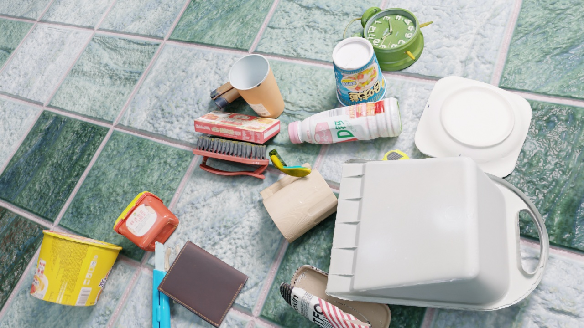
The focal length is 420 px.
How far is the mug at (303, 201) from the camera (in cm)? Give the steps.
Edges: (272, 220), (327, 183)
Real size ≈ 11.2 cm
Size in the image = √((327 - 272)² + (220 - 183)²) = 66 px
Distance = focal length × real size / size in the image = 420 × 11.2 / 66 = 71.3 cm
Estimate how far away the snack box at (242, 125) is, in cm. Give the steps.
Edges: (194, 120), (278, 132)
Real size ≈ 16.5 cm
Size in the image = √((278 - 194)² + (132 - 120)²) = 85 px
Distance = focal length × real size / size in the image = 420 × 16.5 / 85 = 81.5 cm
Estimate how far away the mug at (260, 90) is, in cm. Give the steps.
Edges: (249, 54), (274, 118)
Real size ≈ 13.1 cm
Size in the image = √((274 - 249)² + (118 - 54)²) = 69 px
Distance = focal length × real size / size in the image = 420 × 13.1 / 69 = 79.7 cm
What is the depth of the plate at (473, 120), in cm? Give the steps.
Edges: (424, 108), (524, 141)
Real size ≈ 17.1 cm
Size in the image = √((524 - 424)² + (141 - 108)²) = 105 px
Distance = focal length × real size / size in the image = 420 × 17.1 / 105 = 68.4 cm
